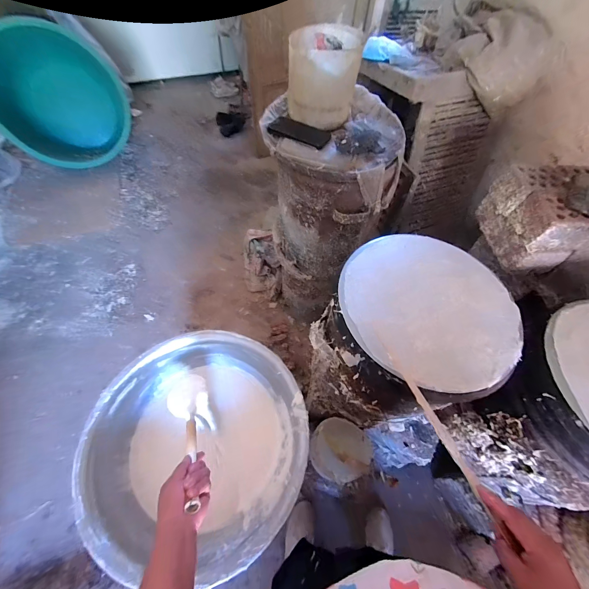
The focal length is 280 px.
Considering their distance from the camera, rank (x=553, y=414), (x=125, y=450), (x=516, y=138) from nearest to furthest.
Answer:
(x=553, y=414), (x=125, y=450), (x=516, y=138)

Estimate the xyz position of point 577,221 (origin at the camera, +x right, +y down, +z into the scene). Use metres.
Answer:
(0.623, -0.160, 0.607)

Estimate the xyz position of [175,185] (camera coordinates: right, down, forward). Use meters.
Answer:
(-0.881, -0.807, 2.038)

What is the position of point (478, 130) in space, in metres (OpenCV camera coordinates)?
(0.682, -0.608, 1.021)

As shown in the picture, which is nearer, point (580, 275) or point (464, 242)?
point (580, 275)

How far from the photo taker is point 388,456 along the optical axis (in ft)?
3.329

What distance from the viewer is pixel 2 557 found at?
3.346 feet

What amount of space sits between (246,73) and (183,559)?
239.9 centimetres

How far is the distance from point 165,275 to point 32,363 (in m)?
0.736

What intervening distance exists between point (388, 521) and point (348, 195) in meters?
1.179

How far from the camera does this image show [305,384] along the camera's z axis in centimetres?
129.6

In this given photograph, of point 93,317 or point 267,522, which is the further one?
point 93,317

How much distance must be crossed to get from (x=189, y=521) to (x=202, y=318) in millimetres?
1157

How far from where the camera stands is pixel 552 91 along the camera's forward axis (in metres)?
0.905

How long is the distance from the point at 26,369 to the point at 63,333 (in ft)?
0.686

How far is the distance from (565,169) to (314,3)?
6.572 feet

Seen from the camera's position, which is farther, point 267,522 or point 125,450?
point 125,450

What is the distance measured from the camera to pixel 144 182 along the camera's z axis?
2.042 m

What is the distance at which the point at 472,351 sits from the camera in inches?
20.53

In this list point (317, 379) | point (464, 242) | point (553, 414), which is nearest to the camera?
point (553, 414)

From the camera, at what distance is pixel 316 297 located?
1252mm

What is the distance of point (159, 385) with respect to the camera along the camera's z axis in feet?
2.654

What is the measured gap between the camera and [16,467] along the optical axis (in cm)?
114.0
